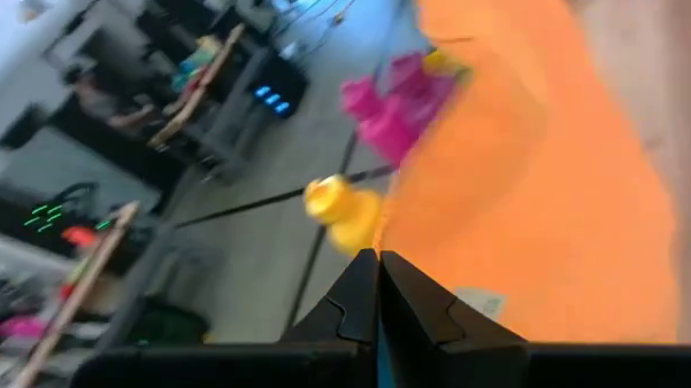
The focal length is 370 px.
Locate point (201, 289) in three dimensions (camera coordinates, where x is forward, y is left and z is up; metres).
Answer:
(3.182, 1.237, -0.828)

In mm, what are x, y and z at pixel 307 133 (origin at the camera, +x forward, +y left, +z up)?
(3334, 337, 536)

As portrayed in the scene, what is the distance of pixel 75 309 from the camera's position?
2363 millimetres

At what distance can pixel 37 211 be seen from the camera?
2.938 meters

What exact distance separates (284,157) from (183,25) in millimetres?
1720

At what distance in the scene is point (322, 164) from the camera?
2825 millimetres

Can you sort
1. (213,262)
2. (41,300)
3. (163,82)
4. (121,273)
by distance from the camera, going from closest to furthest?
(41,300), (121,273), (213,262), (163,82)

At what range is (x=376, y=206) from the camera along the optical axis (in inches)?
15.70

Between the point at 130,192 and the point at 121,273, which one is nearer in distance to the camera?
the point at 121,273

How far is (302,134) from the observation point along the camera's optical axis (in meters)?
3.404

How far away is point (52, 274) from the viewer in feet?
8.903

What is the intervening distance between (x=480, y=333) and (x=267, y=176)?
3.506 metres

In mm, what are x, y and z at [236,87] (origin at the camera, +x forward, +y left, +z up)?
(3733, 1089, 1060)

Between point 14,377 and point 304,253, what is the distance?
6.305 ft

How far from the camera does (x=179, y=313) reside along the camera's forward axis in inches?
103.70

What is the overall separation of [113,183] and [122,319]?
2.131 metres

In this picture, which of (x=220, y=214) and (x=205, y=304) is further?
(x=220, y=214)

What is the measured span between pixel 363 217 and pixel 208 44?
146.57 inches

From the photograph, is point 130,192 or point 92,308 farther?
point 130,192

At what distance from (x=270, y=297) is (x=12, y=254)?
200.4 cm

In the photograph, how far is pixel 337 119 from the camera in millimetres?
3048

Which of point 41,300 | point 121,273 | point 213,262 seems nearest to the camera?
point 41,300

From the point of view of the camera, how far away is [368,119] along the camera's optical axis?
477mm
